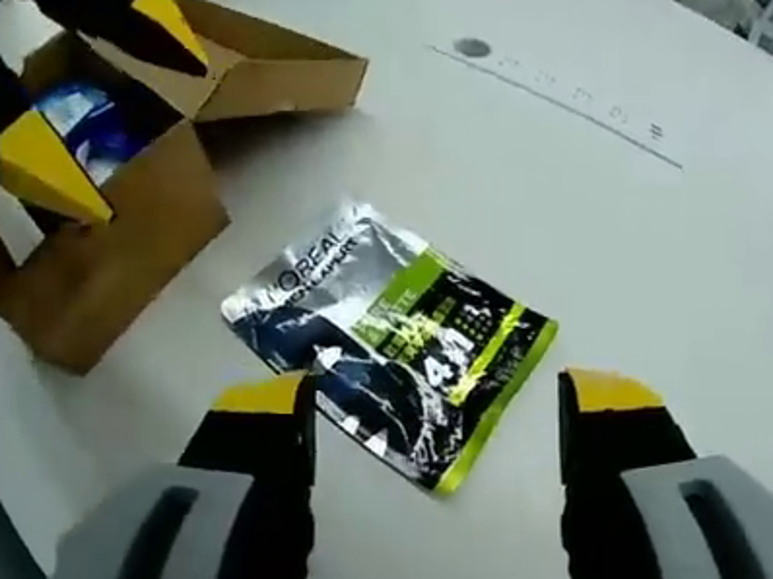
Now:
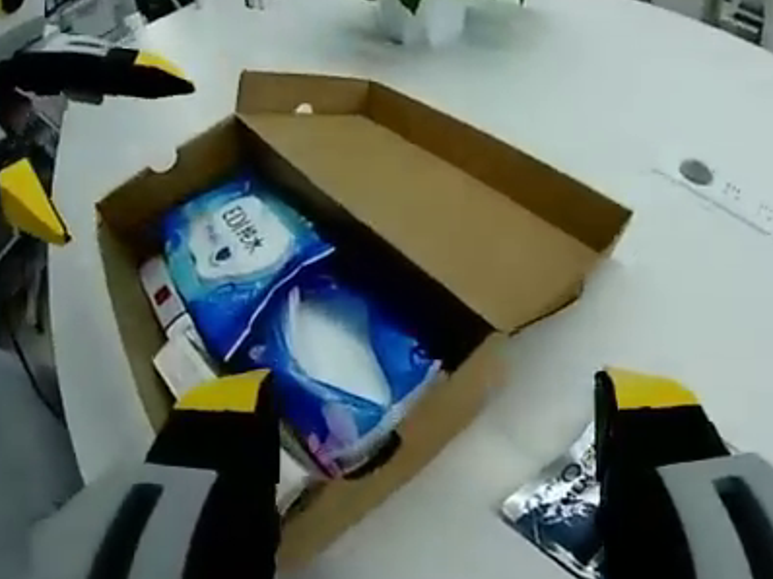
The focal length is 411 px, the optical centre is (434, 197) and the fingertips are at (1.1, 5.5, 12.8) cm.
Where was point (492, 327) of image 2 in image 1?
[182, 116]
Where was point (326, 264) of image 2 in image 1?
[108, 117]
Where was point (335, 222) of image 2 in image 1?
[119, 87]
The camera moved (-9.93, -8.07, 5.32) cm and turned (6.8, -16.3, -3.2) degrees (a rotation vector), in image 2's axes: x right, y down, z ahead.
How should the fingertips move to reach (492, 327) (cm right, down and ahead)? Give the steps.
In image 1: (182, 116)
Lens distortion: too large to triangulate
Depth by eye ≈ 16.6 cm
Right of the camera ≈ 2.4 cm
Down from the camera ≈ 5.5 cm
Offset = (right, down, depth) - fingertips = (2.4, 5.5, 16.6) - (1.1, 5.5, 12.8) = (1.3, 0.0, 3.8) cm
Between the fingers? no
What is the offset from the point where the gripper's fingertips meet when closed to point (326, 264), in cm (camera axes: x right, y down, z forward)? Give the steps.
In image 1: (108, 117)
Lens distortion: too large to triangulate
Depth by eye ≈ 24.1 cm
Right of the camera ≈ -6.6 cm
Down from the camera ≈ 4.1 cm
Offset = (right, down, depth) - fingertips = (-6.6, 4.1, 24.1) - (1.1, 5.5, 12.8) = (-7.7, -1.4, 11.3) cm
Between the fingers? no
